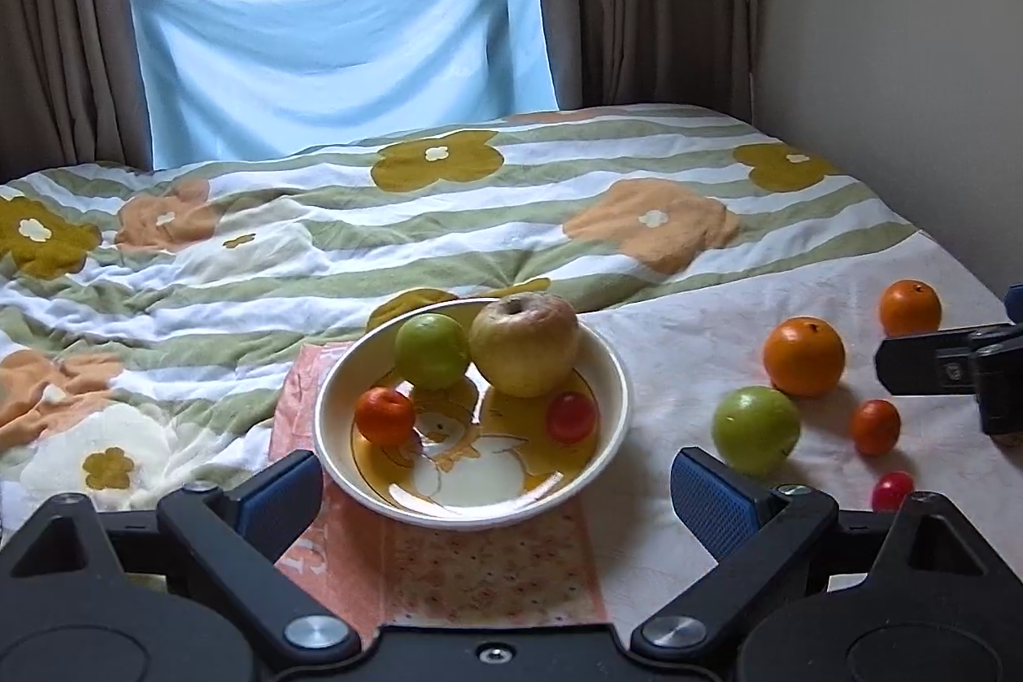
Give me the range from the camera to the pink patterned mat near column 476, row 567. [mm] About 309 millimeters.
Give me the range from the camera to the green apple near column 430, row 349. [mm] About 392 millimeters.
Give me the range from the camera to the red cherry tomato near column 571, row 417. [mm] About 358 millimeters.
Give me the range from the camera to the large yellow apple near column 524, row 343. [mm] About 367 millimeters.
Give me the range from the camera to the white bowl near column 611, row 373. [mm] About 383 millimeters.
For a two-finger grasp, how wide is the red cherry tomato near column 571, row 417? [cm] I'd estimate 3.3 centimeters.
